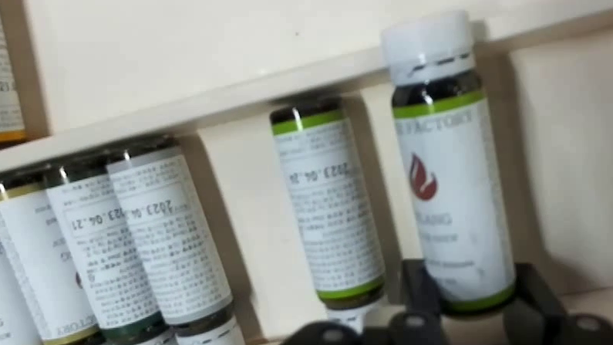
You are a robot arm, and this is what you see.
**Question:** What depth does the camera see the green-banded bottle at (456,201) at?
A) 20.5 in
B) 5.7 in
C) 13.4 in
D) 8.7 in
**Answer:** B

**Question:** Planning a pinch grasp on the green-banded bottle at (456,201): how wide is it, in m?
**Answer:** 0.024 m

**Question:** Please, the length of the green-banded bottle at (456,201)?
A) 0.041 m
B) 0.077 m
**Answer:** B

